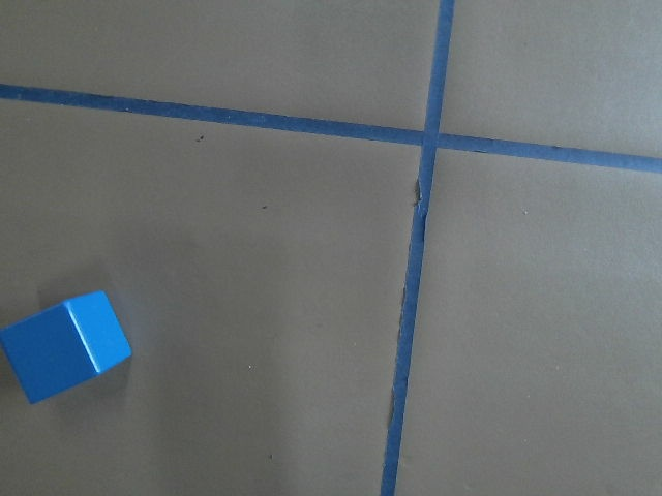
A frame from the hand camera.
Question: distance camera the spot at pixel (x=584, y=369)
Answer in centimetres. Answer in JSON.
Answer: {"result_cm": 33.8}

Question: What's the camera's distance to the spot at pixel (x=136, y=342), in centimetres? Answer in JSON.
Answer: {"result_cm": 33.7}

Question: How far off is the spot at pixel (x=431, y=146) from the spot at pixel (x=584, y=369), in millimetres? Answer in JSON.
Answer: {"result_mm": 191}

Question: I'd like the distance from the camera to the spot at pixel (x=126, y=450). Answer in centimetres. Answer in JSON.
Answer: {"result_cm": 34.0}

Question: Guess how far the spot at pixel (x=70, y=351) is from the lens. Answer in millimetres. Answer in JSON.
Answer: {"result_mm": 287}

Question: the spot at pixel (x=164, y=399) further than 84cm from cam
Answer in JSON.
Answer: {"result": false}

